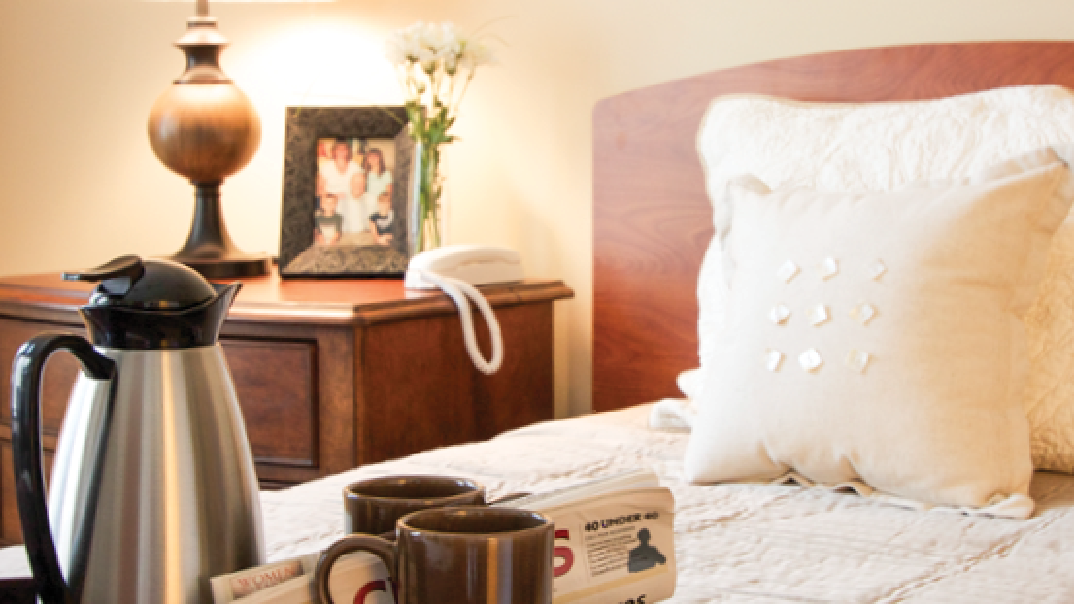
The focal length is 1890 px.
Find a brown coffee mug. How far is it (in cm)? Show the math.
Location: (459, 597)
Edge pixels: (319, 599), (548, 597)
Size in pixels = √((548 − 319)² + (599 − 597)²) = 229 px
Real size ≈ 13.4 cm
Distance = focal length × real size / size in pixels = 1890 × 13.4 / 229 = 110.6 cm
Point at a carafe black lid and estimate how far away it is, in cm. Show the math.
Location: (152, 305)
Edge pixels: (65, 278), (226, 311)
Size in pixels = √((226 − 65)² + (311 − 278)²) = 164 px
Real size ≈ 10.1 cm
Distance = focal length × real size / size in pixels = 1890 × 10.1 / 164 = 116.4 cm
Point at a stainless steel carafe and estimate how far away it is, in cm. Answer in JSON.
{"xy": [136, 490], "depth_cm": 113.8}
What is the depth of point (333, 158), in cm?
291.4
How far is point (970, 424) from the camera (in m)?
1.821
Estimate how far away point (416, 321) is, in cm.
256.5
